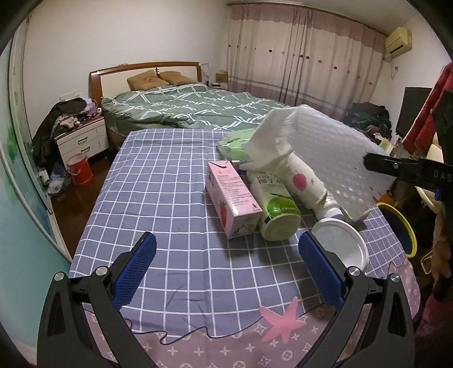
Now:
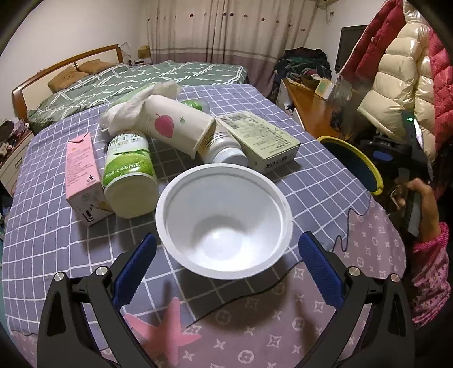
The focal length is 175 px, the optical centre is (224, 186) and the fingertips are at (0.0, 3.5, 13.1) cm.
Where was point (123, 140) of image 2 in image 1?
[271, 183]
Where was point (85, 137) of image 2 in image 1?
[227, 164]
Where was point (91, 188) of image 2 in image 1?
[255, 214]
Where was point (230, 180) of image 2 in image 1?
[338, 230]
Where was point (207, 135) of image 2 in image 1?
[324, 196]
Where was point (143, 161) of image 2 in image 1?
[294, 206]
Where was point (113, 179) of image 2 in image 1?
[280, 214]
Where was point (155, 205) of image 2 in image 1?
[290, 236]
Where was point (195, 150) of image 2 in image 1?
[316, 204]
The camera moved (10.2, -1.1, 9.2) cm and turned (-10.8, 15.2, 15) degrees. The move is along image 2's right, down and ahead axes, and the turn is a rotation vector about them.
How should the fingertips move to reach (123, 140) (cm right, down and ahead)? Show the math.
Same point in image 1: (271, 183)
Lens distortion: too large to triangulate
Depth ≈ 16.1 cm
Right of the camera ≈ -11.0 cm
Down from the camera ≈ -5.0 cm
From the fingertips = (right, down, depth) − fingertips = (-11.0, -5.0, 16.1) − (0.0, 3.5, 13.1) = (-11.0, -8.5, 3.0) cm
Between the fingers? no
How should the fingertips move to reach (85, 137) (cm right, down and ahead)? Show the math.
Same point in image 1: (227, 164)
Lens distortion: too large to triangulate
Depth ≈ 17.2 cm
Right of the camera ≈ -18.8 cm
Down from the camera ≈ -6.7 cm
From the fingertips = (right, down, depth) − fingertips = (-18.8, -6.7, 17.2) − (0.0, 3.5, 13.1) = (-18.8, -10.2, 4.1) cm
Between the fingers? no
